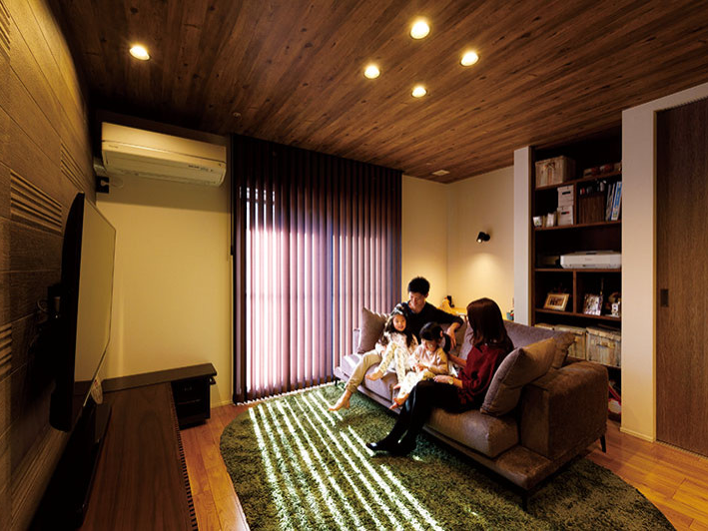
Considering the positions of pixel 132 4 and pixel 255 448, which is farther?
pixel 255 448

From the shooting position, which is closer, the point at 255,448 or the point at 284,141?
the point at 255,448

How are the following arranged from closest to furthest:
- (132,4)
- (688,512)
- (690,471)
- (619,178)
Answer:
(132,4) < (688,512) < (690,471) < (619,178)

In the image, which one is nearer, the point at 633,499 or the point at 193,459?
the point at 633,499

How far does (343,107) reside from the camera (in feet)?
8.84

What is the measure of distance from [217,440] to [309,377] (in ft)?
4.01

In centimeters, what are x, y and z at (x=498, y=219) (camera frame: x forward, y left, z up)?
(437, -194, 62)

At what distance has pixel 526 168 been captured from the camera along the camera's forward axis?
3.59 meters

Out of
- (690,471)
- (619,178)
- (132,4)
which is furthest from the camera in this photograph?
(619,178)

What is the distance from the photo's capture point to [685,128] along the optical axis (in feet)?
8.30

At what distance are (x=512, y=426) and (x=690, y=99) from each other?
9.04 feet

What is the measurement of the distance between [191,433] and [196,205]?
6.83ft

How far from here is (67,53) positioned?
5.65ft

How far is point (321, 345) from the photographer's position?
146 inches

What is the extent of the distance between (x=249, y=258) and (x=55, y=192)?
1947 millimetres

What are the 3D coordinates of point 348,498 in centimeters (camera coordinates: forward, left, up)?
(193, 4, -140)

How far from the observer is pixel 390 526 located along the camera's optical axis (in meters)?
1.73

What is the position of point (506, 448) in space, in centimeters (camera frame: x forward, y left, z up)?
(199, -94, -113)

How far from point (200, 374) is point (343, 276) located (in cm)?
184

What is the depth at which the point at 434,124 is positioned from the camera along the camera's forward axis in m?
3.02

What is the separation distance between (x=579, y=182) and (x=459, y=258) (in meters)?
1.93

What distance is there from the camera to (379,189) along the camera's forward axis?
4.28 meters

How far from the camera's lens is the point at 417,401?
7.57 ft
